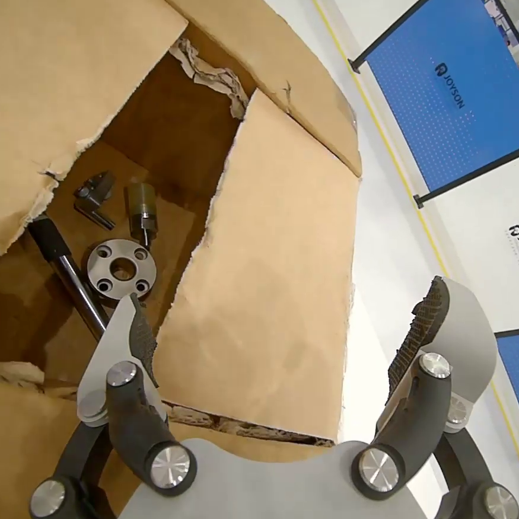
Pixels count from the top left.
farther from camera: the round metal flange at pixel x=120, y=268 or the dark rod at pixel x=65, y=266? The round metal flange
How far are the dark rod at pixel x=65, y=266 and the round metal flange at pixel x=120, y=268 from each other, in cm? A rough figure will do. 5cm
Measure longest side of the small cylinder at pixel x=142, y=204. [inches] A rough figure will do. 3in
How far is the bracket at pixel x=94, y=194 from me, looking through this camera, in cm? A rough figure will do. 25cm
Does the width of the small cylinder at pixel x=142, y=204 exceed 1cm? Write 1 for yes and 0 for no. 1
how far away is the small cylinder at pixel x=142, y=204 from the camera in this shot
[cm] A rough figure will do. 28cm
